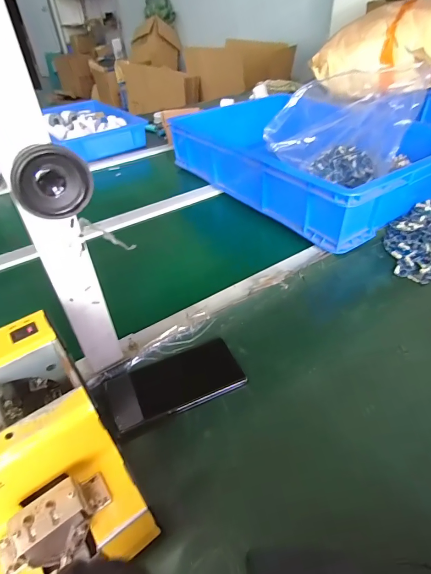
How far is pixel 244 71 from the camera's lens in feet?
6.765

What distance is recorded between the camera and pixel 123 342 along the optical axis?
1.479ft

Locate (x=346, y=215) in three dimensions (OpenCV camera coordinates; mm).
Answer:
(209, -114, 527)

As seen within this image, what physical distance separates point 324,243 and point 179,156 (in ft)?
1.682

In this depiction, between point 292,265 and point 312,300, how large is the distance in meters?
0.080

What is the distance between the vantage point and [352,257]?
577 millimetres

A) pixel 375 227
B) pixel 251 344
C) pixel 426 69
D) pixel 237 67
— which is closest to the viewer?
pixel 251 344

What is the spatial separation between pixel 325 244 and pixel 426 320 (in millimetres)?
197

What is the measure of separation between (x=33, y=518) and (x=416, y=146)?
2.943 feet

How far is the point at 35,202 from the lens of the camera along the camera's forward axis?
0.805ft

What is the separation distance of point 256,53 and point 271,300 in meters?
2.095

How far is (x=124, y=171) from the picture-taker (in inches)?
37.35

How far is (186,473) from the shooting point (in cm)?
33.0

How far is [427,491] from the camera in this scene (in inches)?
12.59

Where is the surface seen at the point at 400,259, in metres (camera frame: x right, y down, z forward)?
(0.317, -0.047, 0.568)

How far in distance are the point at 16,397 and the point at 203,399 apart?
0.632ft

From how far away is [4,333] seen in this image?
282 mm

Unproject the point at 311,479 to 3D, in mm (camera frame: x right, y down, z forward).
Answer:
(98, 197, 339)

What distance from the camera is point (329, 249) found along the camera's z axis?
0.580 metres

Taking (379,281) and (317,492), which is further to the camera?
(379,281)

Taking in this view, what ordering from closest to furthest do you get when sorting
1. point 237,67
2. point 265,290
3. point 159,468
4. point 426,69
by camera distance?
1. point 159,468
2. point 265,290
3. point 426,69
4. point 237,67

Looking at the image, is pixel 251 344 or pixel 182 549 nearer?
pixel 182 549

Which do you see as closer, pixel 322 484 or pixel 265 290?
pixel 322 484
